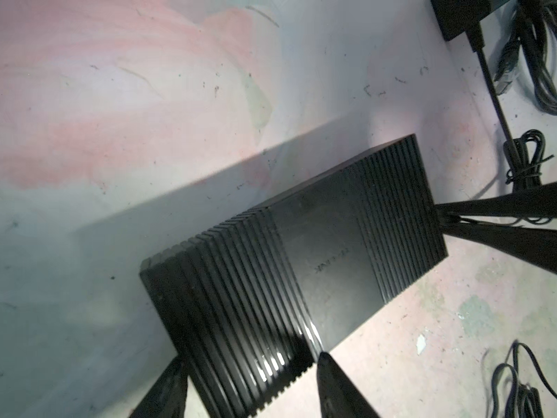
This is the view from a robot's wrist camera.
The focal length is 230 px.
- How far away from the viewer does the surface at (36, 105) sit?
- 3.2 inches.
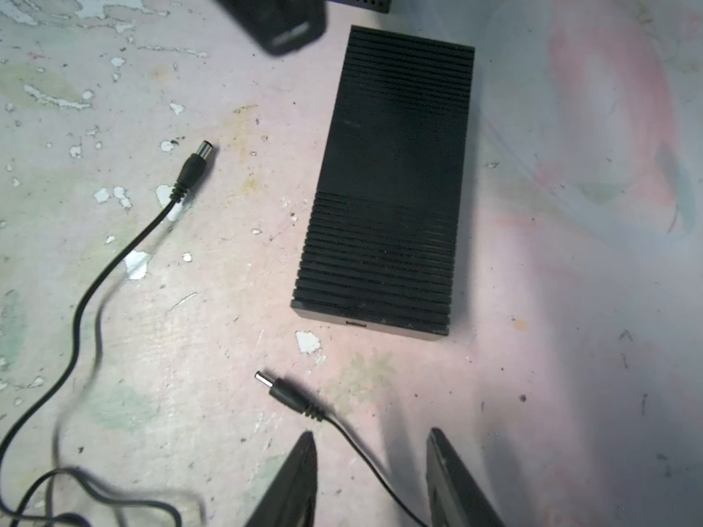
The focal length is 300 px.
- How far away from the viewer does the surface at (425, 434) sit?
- 5.3 inches.
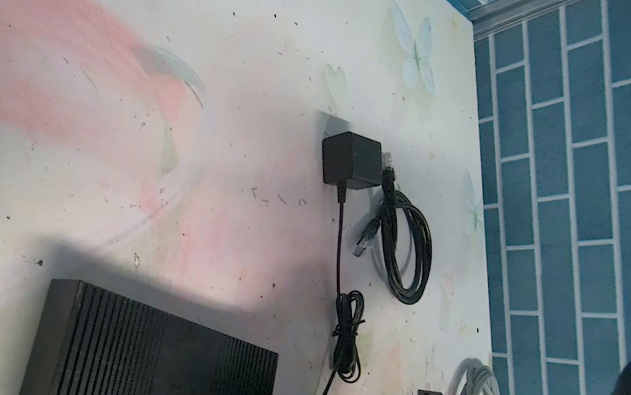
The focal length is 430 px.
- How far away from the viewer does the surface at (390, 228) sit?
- 17.3 inches.
